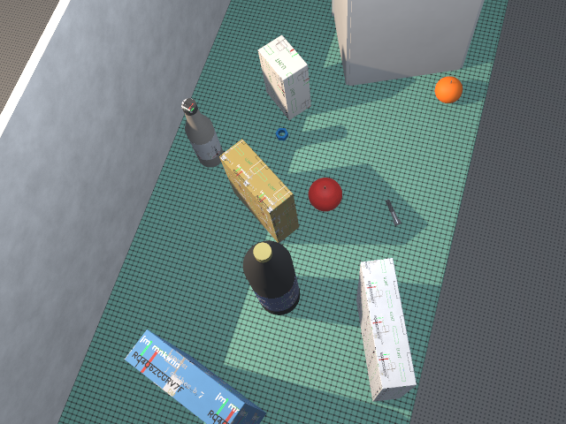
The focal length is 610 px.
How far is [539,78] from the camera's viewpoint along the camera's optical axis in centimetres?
216.9

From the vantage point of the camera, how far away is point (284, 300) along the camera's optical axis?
3.861ft

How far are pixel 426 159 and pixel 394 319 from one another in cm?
51.6

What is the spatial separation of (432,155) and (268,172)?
415mm

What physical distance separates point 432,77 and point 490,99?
79.7 centimetres

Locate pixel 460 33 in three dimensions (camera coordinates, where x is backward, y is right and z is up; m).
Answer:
(-1.322, 0.379, 0.383)

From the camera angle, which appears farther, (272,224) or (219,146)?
(219,146)

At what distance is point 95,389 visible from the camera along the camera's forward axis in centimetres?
126.0

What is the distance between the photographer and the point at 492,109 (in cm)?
214.1

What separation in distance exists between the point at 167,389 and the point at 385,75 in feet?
2.881

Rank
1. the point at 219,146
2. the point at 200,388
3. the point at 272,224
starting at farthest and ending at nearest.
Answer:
the point at 219,146, the point at 272,224, the point at 200,388

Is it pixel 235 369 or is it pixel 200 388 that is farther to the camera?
pixel 235 369

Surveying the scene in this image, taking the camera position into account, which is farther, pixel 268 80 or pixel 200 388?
pixel 268 80

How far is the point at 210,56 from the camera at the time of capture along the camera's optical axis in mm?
1530

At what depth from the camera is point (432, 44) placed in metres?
1.349

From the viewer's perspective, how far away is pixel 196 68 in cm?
182.8

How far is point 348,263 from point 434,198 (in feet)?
0.789

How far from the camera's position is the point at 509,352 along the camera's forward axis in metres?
1.851

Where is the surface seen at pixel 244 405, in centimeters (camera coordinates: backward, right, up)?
(-94.3, -5.9, -29.8)

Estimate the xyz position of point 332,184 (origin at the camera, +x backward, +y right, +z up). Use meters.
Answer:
(-1.309, 0.104, 0.059)

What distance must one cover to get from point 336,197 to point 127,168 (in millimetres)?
570

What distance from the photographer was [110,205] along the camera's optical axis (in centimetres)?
150.9

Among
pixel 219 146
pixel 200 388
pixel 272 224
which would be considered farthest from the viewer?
pixel 219 146
